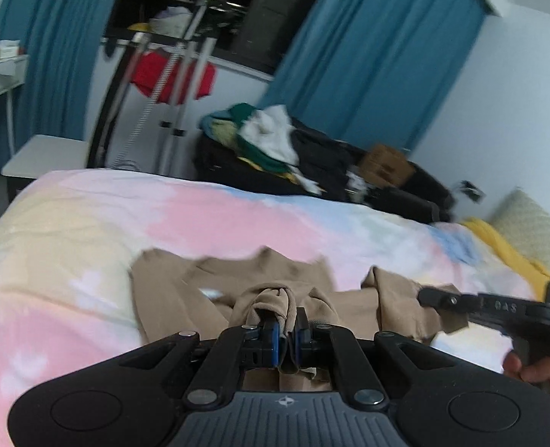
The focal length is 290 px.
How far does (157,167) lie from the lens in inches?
50.94

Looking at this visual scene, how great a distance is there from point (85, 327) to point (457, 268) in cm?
106.2

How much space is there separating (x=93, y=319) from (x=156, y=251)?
0.418ft

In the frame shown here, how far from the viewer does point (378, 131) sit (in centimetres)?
191.5

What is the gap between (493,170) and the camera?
1.505m

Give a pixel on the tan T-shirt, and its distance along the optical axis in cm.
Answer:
(169, 285), 32.4 cm

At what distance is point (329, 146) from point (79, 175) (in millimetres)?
1226

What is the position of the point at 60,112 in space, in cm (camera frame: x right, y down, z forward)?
(-121.0, -65.2, 117.4)

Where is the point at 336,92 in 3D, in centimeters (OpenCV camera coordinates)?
(39.0, -85.5, 168.8)

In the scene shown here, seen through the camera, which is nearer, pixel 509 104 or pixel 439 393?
pixel 439 393

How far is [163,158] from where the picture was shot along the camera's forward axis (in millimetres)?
1264

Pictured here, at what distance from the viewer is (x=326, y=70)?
1.551 m

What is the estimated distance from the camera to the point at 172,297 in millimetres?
309

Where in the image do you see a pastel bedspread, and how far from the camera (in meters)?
(192, 224), 0.490 meters

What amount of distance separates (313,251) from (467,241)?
0.949 m

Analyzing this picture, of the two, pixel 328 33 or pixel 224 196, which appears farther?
pixel 328 33

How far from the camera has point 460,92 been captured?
5.633 feet

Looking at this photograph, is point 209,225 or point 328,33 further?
point 328,33

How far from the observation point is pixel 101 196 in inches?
16.47
